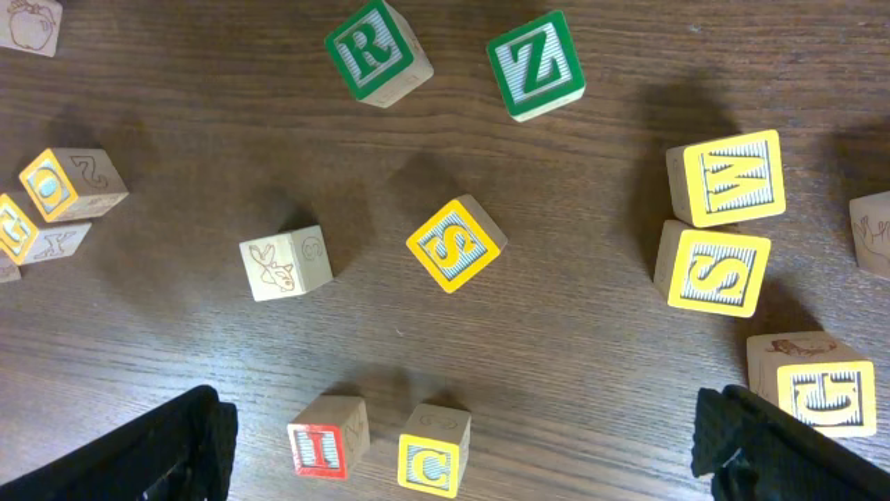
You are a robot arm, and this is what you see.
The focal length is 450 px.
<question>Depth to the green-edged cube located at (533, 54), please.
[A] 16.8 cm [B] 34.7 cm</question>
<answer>A</answer>
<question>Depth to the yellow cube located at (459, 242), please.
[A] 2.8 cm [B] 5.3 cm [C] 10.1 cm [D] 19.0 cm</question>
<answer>D</answer>
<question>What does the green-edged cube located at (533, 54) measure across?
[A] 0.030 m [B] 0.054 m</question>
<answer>A</answer>
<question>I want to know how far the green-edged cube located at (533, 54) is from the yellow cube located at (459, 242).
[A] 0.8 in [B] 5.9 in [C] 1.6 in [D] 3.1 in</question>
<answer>D</answer>
